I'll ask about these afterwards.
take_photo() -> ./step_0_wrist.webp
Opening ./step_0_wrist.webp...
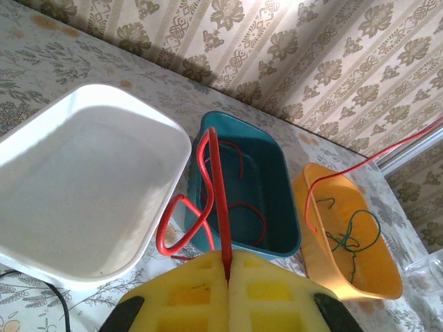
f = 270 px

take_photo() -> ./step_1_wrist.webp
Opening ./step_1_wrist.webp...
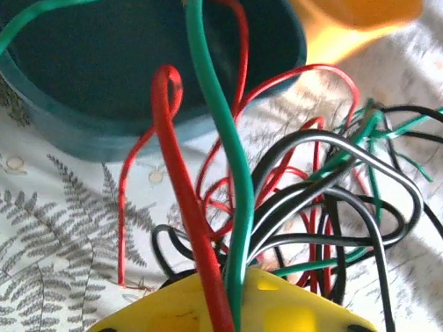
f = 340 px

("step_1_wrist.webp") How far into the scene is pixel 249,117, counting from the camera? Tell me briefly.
Close to 0.250m.
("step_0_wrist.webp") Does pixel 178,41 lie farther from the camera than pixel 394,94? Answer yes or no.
no
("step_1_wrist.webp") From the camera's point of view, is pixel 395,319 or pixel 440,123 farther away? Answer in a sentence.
Pixel 440,123 sits farther back.
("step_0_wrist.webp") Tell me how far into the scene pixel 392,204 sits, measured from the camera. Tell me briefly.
0.758m or so.
